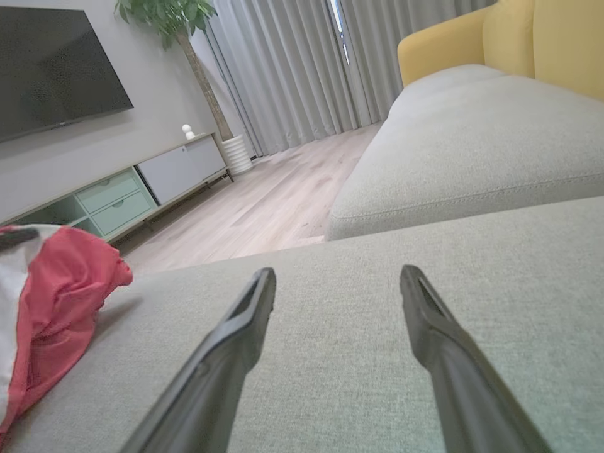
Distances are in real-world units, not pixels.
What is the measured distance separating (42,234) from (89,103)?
242.5 cm

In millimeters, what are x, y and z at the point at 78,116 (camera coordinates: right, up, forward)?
(-1474, 724, 2231)

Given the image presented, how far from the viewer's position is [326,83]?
3.413 meters

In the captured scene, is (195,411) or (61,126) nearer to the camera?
(195,411)

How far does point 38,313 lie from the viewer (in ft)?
0.994

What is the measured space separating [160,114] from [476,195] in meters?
3.040

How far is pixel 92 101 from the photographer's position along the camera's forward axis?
2.332 meters

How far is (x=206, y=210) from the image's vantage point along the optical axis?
8.058 ft

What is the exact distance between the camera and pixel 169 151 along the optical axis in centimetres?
247.2

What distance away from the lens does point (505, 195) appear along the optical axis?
16.34 inches

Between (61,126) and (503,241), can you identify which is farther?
(61,126)

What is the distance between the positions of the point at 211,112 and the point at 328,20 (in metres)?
1.500

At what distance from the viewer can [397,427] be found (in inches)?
5.32

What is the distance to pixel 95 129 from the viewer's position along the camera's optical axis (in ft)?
7.888

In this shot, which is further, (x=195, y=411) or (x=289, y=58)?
(x=289, y=58)

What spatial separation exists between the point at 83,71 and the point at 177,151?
29.83 inches

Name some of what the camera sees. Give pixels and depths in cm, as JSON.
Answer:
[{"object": "TV cabinet", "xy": [137, 189], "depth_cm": 223.3}, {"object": "garment", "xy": [24, 314], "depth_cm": 29.1}]

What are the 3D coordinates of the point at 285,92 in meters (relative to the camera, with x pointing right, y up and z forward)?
(-0.174, 1.478, 3.600)
